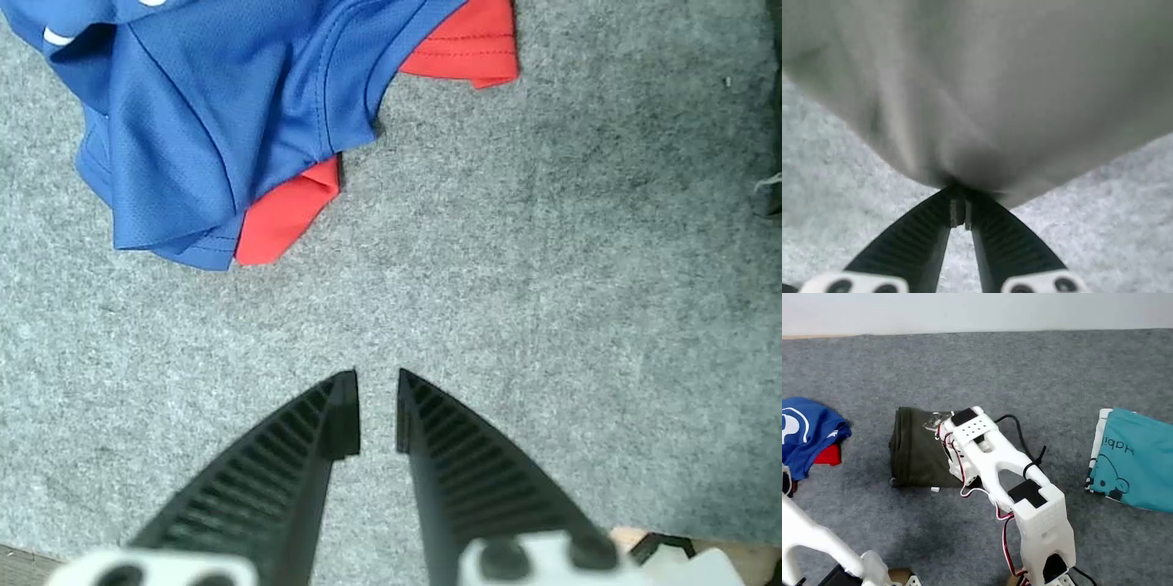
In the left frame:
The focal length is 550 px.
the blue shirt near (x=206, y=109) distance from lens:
21.3 cm
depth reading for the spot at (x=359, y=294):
26.4 cm
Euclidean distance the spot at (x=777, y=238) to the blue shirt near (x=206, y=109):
23.1 cm
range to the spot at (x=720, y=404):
23.5 cm
